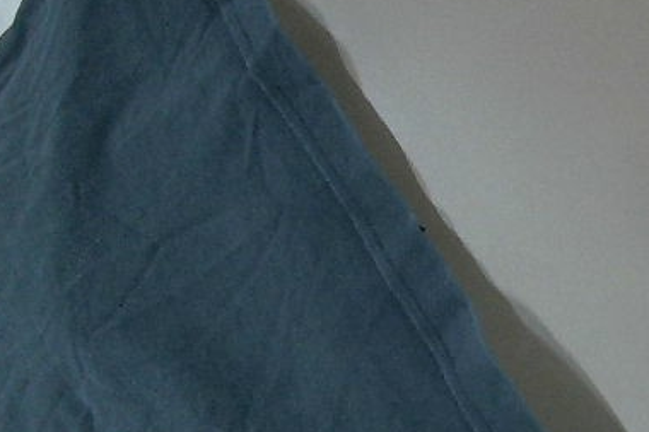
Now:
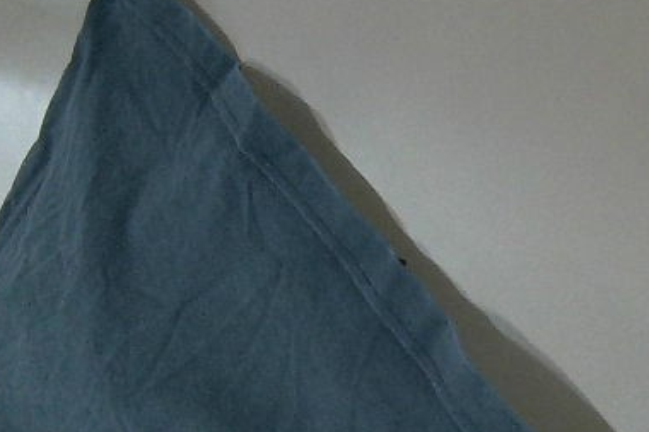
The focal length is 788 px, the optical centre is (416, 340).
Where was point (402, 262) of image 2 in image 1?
[422, 229]
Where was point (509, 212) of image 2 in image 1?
[549, 193]
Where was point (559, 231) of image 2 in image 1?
[603, 223]
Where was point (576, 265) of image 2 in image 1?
[617, 263]
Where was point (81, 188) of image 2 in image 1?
[56, 90]
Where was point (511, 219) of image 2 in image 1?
[550, 201]
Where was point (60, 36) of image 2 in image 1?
out of view
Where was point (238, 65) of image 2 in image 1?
out of view
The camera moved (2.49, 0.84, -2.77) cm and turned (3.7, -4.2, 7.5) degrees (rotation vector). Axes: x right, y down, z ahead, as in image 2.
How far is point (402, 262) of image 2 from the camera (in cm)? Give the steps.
Same point in image 1: (422, 229)
Lens distortion: small
Without the rotation = (422, 229) rotated by (-3.7, 4.2, -7.5) degrees = (468, 277)
Disparity in x = 468 - 402 = 66 px
Pixels from centre = 468 - 416 = 52 px
Depth = (focal length · move right - pixels from centre · move ahead) / disparity = (788 · 2.49 - 52 · (-2.77)) / 66 = (1962.12 - (-144.04)) / 66 = 2106.16 / 66 = 31.9 cm
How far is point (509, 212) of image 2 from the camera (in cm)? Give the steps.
Same point in image 1: (549, 193)
Lens distortion: small
Without the rotation = (549, 193) rotated by (-3.7, 4.2, -7.5) degrees = (590, 223)
Disparity in x = 590 - 509 = 81 px
Pixels from centre = 590 - 416 = 174 px
Depth = (focal length · move right - pixels from centre · move ahead) / disparity = (788 · 2.49 - 174 · (-2.77)) / 81 = (1962.12 - (-481.98)) / 81 = 2444.1 / 81 = 30.2 cm
